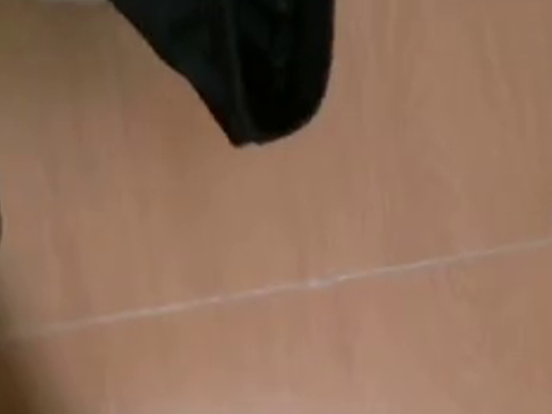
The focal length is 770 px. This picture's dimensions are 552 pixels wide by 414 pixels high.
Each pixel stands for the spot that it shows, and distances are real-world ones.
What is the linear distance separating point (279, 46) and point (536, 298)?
1.548ft

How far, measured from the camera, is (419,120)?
2.495 feet

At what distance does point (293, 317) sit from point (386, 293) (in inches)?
3.60

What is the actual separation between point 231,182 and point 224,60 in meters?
0.35

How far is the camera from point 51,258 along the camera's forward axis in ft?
2.37

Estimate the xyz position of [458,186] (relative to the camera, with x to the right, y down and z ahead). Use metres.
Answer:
(0.174, -0.019, 0.759)

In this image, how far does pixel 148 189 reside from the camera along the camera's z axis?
0.73m

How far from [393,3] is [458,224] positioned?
0.22 metres

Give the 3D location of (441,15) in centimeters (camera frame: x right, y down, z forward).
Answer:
(16.0, -18.6, 77.0)

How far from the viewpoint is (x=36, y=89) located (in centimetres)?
72.7

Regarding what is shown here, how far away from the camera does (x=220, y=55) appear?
15.72 inches

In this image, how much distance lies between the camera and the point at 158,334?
28.71 inches

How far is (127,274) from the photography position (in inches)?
28.61

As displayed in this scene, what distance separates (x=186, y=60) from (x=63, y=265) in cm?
35.1

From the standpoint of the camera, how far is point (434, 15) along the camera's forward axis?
0.77m

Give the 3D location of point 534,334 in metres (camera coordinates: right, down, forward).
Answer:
(0.247, 0.123, 0.758)

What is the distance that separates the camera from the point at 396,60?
0.76 meters

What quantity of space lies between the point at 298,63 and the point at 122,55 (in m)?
0.38
